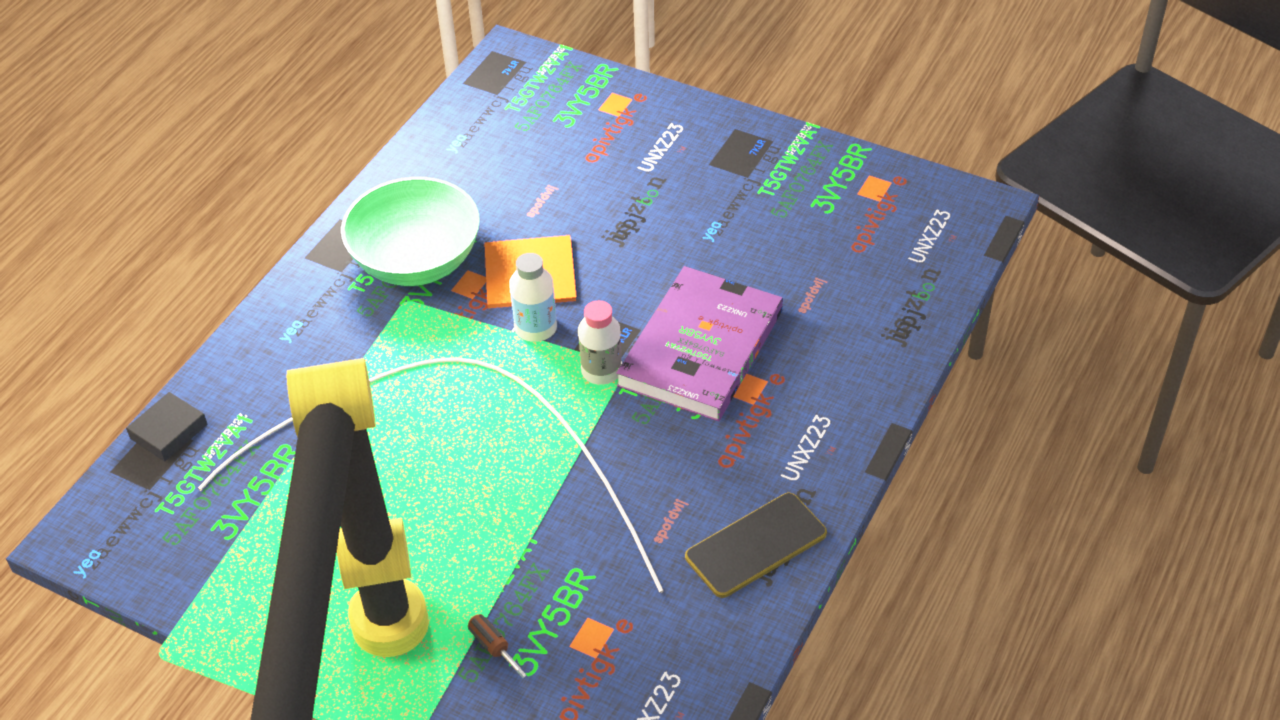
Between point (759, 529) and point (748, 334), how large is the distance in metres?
0.261

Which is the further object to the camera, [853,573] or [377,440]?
[853,573]

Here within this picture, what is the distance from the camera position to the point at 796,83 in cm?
375.7

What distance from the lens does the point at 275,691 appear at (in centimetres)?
125.0

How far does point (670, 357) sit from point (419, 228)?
1.256 ft

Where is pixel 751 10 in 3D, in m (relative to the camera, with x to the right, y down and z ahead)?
(0.254, -0.797, 3.932)

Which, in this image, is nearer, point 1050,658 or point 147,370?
point 1050,658

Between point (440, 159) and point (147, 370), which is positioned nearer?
point (440, 159)

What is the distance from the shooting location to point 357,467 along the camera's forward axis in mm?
1477

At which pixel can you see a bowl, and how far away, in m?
(411,230), 2.108 m

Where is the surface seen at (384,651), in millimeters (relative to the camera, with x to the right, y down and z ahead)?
(-252, 288, 1701)

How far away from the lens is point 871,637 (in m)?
2.819

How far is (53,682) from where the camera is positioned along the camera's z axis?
9.191ft

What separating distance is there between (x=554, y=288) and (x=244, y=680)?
0.598 m

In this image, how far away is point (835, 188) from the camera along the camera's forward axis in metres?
2.149

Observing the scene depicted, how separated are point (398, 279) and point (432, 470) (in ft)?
0.840

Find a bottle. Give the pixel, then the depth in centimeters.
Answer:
[599,344], 189.3 centimeters

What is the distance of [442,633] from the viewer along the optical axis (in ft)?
5.676

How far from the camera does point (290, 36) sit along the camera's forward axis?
3.911 m
